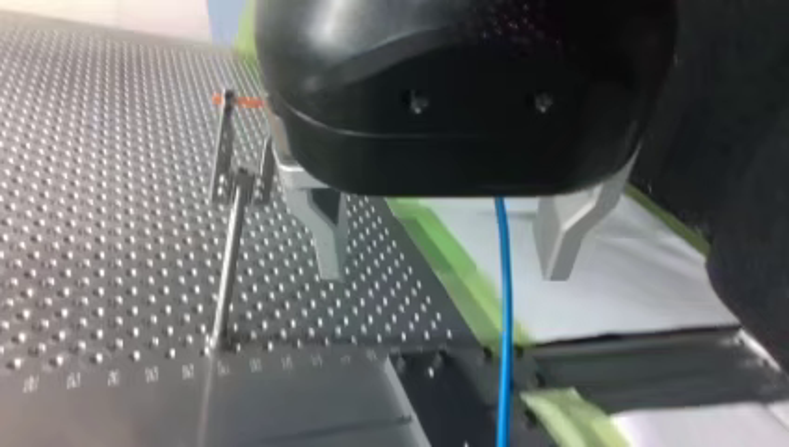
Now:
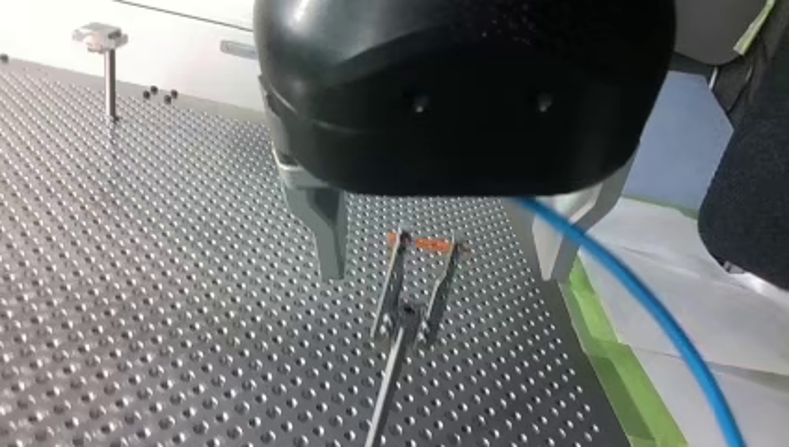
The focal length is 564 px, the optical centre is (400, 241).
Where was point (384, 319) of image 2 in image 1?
[220, 180]
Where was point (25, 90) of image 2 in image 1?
out of view
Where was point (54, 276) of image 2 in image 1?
out of view
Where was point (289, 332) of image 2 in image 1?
[112, 232]
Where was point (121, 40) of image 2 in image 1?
out of view
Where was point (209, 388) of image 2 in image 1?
[38, 292]
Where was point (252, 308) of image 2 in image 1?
[63, 215]
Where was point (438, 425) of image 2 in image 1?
[279, 289]
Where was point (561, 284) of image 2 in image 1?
hidden
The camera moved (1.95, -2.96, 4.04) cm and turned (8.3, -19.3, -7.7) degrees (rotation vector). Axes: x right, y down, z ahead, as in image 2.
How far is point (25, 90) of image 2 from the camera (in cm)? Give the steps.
Match in image 1: out of view, so can't triangulate
Depth by eye ~ 73.2 cm
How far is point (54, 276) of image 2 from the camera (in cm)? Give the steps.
Match in image 1: out of view, so can't triangulate
Depth by eye ~ 43.2 cm
